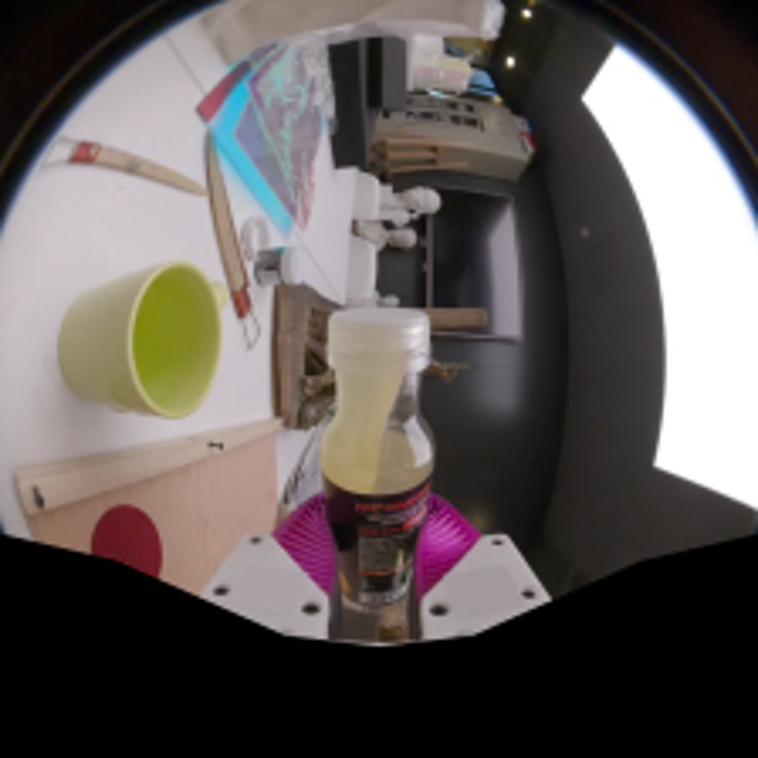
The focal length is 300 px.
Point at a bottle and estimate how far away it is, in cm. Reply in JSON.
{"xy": [377, 448], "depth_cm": 9.5}
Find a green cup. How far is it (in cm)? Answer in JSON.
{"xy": [147, 340], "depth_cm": 14.9}
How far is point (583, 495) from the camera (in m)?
2.026
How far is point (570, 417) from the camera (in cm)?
245.4
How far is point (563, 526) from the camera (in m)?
2.224
